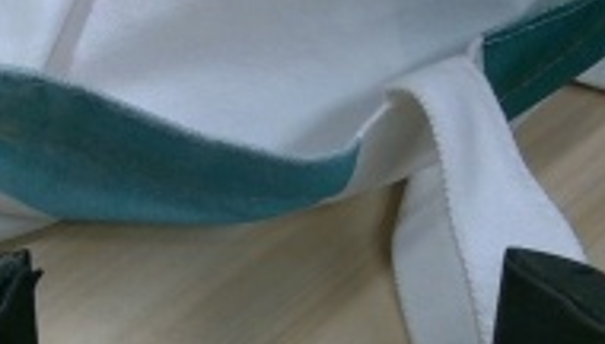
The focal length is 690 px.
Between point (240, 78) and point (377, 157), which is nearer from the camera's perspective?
point (377, 157)

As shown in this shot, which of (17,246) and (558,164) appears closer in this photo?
(17,246)

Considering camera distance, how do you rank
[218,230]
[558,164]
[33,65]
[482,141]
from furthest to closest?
[558,164], [218,230], [33,65], [482,141]

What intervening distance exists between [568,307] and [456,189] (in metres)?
0.058

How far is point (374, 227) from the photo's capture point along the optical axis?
0.207m

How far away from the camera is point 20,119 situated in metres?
0.139

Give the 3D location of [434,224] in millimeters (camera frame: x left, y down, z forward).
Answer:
(-36, 15, 197)

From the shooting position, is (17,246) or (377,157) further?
(17,246)

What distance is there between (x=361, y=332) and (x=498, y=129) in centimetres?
6.7

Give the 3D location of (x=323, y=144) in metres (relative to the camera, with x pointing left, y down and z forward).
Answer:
(-0.005, -0.007, 0.193)

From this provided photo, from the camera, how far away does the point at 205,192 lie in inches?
6.22

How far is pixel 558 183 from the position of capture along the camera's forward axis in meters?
0.228

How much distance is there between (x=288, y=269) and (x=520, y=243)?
0.254 ft

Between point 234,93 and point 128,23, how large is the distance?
0.033 m

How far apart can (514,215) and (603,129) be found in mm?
120

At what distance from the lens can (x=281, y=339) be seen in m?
0.182

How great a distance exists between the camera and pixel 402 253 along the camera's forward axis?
0.651 feet

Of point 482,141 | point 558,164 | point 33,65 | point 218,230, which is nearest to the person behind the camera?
point 482,141

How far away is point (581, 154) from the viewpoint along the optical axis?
0.236 meters

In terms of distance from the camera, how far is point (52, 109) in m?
0.136

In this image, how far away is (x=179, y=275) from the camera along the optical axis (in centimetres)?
18.7

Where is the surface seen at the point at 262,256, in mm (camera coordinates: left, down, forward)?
(12, 24, 195)

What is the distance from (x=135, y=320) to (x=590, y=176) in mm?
150
